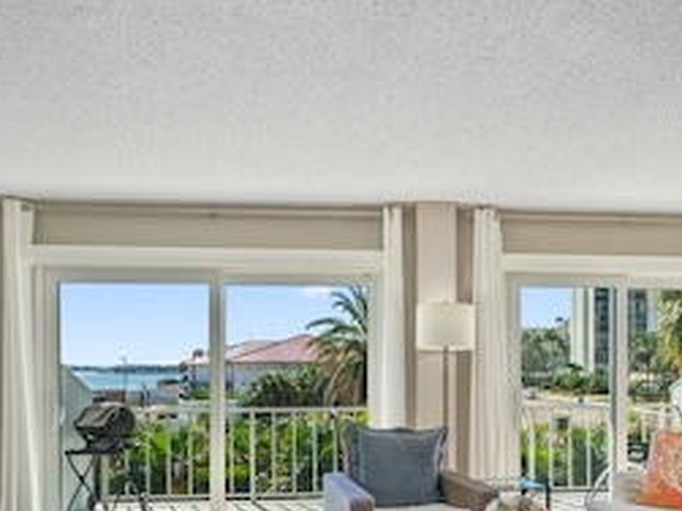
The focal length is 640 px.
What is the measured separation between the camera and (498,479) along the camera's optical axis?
13.6 ft

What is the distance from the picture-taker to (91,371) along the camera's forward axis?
15.4ft

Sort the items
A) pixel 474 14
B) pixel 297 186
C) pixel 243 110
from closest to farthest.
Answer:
pixel 474 14, pixel 243 110, pixel 297 186

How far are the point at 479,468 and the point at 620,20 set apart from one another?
3.02 metres

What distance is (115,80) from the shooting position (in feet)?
9.40

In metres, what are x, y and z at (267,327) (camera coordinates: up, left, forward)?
(-0.57, 0.49, 4.72)

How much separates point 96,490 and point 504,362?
3077mm

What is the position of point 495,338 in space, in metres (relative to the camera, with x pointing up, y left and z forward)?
(-0.61, -1.11, 4.38)

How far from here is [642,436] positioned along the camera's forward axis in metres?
4.60

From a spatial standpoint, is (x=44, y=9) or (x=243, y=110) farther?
(x=243, y=110)

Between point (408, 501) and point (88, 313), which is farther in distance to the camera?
point (88, 313)

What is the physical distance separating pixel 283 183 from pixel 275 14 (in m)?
1.85

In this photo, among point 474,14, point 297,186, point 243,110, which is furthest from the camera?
point 297,186

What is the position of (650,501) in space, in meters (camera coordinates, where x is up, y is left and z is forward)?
(-1.29, -1.63, 3.02)

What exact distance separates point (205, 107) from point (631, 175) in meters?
2.40

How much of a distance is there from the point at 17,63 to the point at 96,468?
9.88 feet

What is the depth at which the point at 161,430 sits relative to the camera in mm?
4785

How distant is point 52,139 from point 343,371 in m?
2.34

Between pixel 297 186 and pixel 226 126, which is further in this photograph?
pixel 297 186

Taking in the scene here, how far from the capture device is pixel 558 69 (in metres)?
2.56

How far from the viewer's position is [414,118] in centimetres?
310

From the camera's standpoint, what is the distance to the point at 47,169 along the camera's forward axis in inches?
159

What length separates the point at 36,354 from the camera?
4.60 meters
